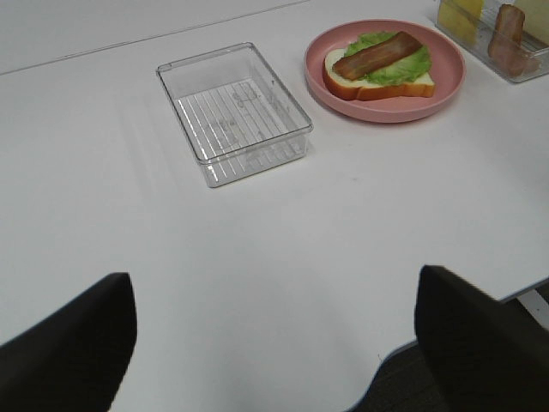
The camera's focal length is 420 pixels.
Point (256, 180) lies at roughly 474 millimeters from the camera.
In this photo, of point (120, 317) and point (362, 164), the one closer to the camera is point (120, 317).
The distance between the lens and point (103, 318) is 99 millimeters.
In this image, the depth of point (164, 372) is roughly 342 millimeters.
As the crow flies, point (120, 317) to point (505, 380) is 87 millimeters.
